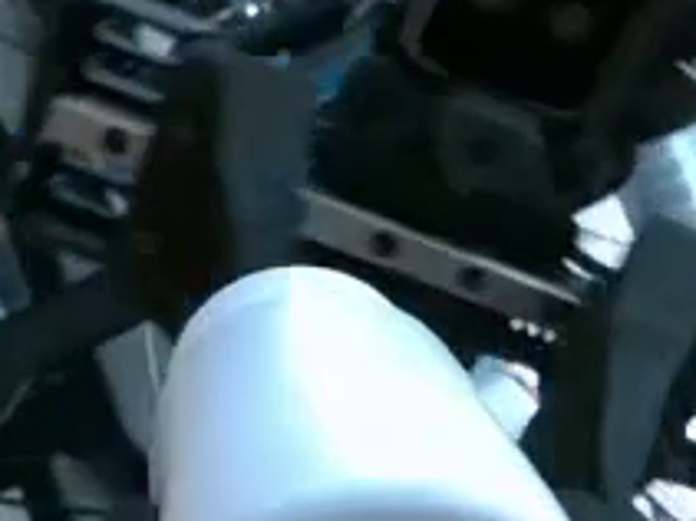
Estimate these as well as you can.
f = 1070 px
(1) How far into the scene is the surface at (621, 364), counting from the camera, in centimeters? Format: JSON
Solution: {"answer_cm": 19.3}
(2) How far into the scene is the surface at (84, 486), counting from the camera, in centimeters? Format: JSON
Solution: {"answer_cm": 102.5}
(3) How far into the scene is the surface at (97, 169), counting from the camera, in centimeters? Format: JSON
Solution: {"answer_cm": 23.1}
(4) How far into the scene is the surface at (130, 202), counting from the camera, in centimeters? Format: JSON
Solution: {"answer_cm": 22.0}
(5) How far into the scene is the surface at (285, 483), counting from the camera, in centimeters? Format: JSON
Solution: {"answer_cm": 8.4}
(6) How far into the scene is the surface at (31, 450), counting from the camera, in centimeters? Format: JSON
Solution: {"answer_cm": 102.4}
